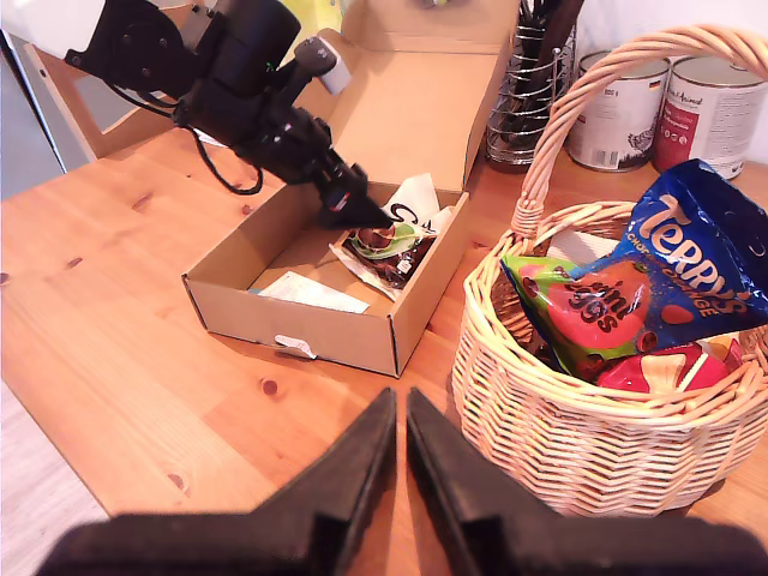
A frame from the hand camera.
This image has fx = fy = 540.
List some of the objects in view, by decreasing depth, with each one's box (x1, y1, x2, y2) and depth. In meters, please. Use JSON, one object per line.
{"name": "wire utensil holder", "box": [486, 25, 576, 166], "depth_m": 0.668}
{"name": "metal can", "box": [568, 52, 670, 172], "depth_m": 0.639}
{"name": "open cardboard box", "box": [184, 0, 517, 376], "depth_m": 0.619}
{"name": "metal can", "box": [653, 56, 767, 179], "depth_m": 0.582}
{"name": "white paper", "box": [258, 271, 368, 313], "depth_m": 0.543}
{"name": "brown white snack bag", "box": [330, 173, 451, 300], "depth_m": 0.519}
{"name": "white paper", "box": [547, 229, 618, 266], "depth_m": 0.390}
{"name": "red candy package", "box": [596, 338, 742, 394], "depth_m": 0.289}
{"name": "wicker basket", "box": [452, 26, 768, 516], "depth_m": 0.274}
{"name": "blue Terry's chocolate bag", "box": [570, 160, 768, 352], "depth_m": 0.269}

